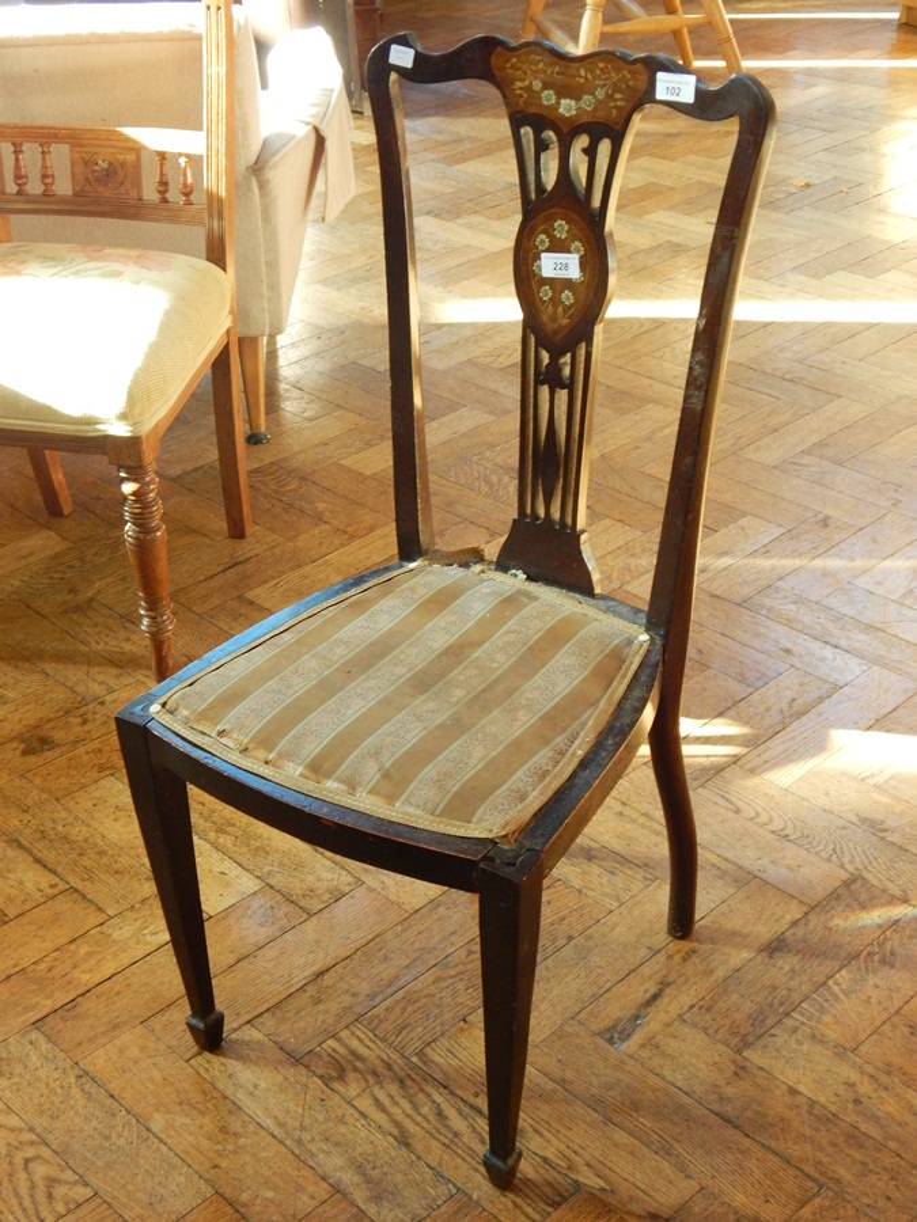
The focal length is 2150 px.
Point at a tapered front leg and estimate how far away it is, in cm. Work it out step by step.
Location: (508, 998)
Endpoints: (500, 1186), (511, 865)
Apparent size = √((511 - 500)² + (1186 - 865)²) = 321 px
True size ≈ 28.8 cm
Depth = focal length · true size / apparent size = 2150 · 28.8 / 321 = 192.9 cm
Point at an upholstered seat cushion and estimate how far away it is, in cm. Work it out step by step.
Location: (421, 698)
Endpoints: (160, 718), (629, 678)
Apparent size = √((629 - 160)² + (718 - 678)²) = 471 px
True size ≈ 44.5 cm
Depth = focal length · true size / apparent size = 2150 · 44.5 / 471 = 203.1 cm
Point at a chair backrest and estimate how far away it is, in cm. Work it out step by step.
Location: (568, 287)
Endpoints: (560, 50), (576, 588)
Apparent size = √((576 - 560)² + (588 - 50)²) = 538 px
True size ≈ 52.0 cm
Depth = focal length · true size / apparent size = 2150 · 52.0 / 538 = 207.8 cm
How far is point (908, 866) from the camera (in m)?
2.466
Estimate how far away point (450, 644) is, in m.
2.089
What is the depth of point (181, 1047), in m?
2.250
